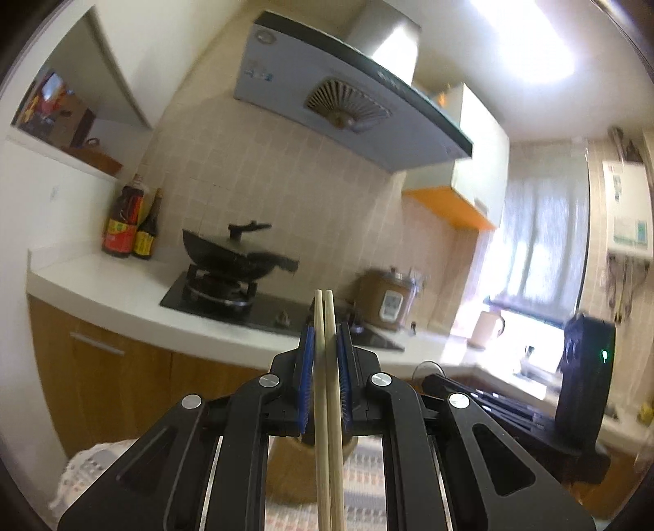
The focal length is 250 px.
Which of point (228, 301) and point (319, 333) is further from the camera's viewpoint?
point (228, 301)

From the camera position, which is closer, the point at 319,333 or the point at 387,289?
the point at 319,333

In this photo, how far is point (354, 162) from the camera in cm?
115.8

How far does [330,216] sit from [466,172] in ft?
2.319

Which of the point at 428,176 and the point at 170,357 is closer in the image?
the point at 170,357

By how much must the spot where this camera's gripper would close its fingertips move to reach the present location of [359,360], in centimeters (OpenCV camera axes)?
(1.3, 0.0, -3.9)

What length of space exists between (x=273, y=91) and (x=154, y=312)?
2.955ft

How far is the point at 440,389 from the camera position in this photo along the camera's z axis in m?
0.174

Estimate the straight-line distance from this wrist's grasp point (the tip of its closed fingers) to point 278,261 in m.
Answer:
0.386

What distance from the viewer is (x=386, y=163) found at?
118.6cm

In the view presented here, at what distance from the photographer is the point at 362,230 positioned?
1233 millimetres

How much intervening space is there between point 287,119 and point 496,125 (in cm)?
127.0

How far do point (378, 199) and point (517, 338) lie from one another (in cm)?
121.5

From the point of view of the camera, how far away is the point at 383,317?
1040 mm

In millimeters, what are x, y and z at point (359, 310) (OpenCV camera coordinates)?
(147, 177, 1116)

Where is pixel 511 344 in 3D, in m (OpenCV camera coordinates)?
(1.144, 0.461, 1.205)

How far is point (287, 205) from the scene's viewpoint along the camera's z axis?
1060mm

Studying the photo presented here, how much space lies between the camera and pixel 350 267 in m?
1.239

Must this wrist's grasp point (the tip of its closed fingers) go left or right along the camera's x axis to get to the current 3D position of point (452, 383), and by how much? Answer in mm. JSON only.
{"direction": "right", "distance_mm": 105}

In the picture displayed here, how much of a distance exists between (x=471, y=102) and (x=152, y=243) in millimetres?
1712

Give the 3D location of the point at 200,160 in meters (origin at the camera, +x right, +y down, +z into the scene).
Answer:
(-0.519, -0.453, 0.867)

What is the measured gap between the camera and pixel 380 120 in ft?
2.824

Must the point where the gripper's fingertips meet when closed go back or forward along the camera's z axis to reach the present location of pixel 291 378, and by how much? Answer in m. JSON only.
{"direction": "back", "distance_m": 0.048}

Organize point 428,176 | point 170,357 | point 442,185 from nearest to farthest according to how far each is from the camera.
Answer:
point 170,357 → point 442,185 → point 428,176

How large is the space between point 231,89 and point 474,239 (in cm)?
157.9

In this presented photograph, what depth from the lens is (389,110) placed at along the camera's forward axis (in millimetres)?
765

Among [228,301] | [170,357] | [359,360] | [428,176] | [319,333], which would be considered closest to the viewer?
[359,360]
